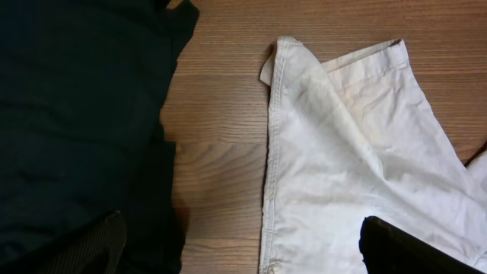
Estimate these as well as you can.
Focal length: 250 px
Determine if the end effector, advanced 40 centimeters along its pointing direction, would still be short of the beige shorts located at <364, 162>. no
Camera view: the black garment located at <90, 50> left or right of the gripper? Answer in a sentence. The black garment located at <90, 50> lies to the gripper's left.
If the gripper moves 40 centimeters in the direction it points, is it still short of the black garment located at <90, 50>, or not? no
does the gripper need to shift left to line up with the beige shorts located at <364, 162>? no
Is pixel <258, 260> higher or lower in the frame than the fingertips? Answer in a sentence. In the frame, pixel <258, 260> appears lower than the fingertips.
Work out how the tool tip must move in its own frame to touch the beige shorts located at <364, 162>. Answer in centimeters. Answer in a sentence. The TCP reaches the beige shorts located at <364, 162> after a tool-frame translation of 16.1 centimeters right, 10.3 centimeters down and 21.3 centimeters forward.
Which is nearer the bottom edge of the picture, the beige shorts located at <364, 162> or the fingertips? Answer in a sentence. The fingertips are closer to the bottom edge than the beige shorts located at <364, 162>.
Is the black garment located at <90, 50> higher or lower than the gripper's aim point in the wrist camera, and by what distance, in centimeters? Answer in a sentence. In the end effector frame, the vertical misalignment between the approach axis and the black garment located at <90, 50> is 3.8 centimeters up.
